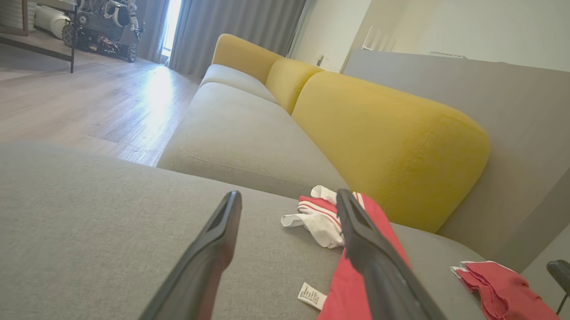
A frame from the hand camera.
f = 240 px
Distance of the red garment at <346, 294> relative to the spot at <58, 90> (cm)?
roughly 187.3 cm
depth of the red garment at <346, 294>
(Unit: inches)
roughly 10.3 in
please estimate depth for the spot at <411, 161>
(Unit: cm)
roughly 66.5 cm
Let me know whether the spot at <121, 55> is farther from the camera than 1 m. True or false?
true
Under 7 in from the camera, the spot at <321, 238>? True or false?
false
